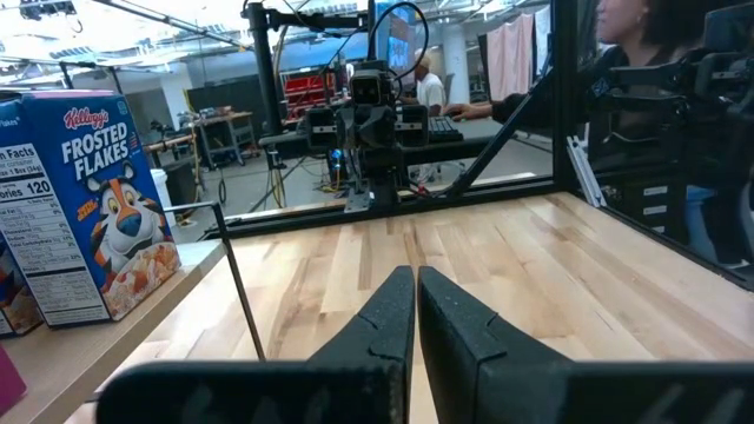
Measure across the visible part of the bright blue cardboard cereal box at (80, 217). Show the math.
Real size ≈ 12.1 cm
Opposite edges: (38, 93), (115, 319)
Size in pixels = sqrt((115 - 38)^2 + (319 - 93)^2) = 239 px
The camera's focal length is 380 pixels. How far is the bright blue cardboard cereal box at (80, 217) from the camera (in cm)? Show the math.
Depth = focal length * real size / size in pixels = 380 * 12.1 / 239 = 19.2 cm
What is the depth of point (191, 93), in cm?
470.8
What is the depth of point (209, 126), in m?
4.919
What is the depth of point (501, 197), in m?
0.769
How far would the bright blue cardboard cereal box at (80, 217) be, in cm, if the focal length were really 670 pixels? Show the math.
Depth = focal length * real size / size in pixels = 670 * 12.1 / 239 = 33.9 cm
